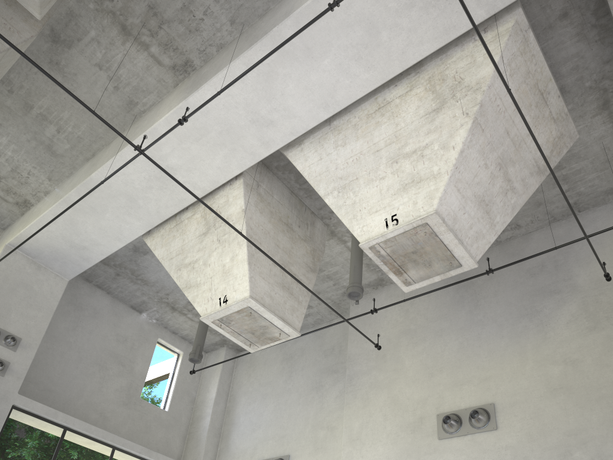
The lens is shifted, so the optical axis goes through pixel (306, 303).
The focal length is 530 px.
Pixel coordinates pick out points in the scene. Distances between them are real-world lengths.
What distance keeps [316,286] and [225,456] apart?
4.81m

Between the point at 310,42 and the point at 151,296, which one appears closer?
the point at 310,42

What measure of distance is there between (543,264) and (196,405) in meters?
9.21

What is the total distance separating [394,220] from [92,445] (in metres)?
25.2

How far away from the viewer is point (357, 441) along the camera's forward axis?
10.0 metres

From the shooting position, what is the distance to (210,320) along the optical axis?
8.37 metres

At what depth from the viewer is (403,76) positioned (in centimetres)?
708

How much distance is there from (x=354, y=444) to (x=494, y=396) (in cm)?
282

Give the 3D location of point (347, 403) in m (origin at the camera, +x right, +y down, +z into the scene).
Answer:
(0.83, 2.04, 10.67)

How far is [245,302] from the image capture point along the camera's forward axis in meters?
7.88

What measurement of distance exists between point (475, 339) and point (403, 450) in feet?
7.78

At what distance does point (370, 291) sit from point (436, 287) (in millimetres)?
1668

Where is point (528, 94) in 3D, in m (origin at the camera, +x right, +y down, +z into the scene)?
(2.82, -2.65, 6.67)

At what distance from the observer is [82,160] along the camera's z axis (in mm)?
9570

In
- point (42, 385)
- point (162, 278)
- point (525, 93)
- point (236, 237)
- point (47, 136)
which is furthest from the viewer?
point (162, 278)

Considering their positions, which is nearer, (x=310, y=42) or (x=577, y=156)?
(x=310, y=42)

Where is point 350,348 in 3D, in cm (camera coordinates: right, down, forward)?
(96, 99, 1143)

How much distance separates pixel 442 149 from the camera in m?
6.42

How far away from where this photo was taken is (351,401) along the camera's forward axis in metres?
10.6

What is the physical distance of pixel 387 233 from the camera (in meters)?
6.60

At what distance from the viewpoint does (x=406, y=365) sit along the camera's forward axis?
1022 centimetres

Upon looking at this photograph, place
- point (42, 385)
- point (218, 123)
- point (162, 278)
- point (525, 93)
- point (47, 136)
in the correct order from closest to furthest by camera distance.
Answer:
point (525, 93), point (218, 123), point (47, 136), point (42, 385), point (162, 278)

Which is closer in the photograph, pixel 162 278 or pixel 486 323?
pixel 486 323
